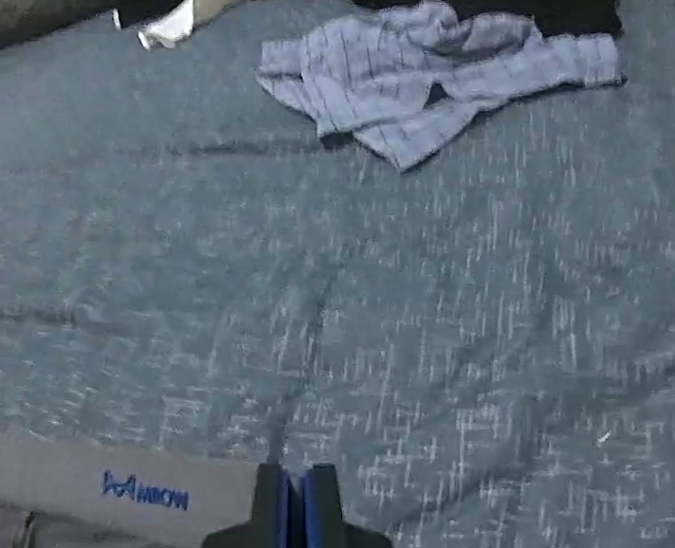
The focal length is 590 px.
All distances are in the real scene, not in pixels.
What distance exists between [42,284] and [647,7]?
643 mm

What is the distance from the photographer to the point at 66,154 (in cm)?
48.1

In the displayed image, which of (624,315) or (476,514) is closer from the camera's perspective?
(476,514)

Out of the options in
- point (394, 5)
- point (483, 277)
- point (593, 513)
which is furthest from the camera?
point (394, 5)

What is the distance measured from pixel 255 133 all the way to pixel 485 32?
20.4cm

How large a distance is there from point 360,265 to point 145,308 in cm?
12.6

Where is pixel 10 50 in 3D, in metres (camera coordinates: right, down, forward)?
(-0.533, -0.390, 0.819)

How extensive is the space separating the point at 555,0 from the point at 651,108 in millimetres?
211

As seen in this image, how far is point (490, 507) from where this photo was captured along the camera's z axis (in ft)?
0.695

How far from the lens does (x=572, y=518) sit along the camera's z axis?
20.3cm

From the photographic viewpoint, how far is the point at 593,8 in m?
0.513

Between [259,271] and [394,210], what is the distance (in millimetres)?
91

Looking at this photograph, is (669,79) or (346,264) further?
(669,79)

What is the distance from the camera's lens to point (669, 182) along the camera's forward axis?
0.330 m

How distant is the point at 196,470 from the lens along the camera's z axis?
151 mm

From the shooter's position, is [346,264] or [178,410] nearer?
[178,410]

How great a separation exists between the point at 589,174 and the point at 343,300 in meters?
0.182

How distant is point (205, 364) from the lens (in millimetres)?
288

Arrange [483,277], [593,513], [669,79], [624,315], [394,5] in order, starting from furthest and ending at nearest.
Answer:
[394,5]
[669,79]
[483,277]
[624,315]
[593,513]

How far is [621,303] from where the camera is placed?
10.64 inches

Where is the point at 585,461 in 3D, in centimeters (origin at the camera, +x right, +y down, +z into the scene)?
(10.4, 7.5, 21.9)

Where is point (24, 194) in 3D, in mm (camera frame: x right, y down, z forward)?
(-266, -74, 449)

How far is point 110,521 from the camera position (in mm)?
149
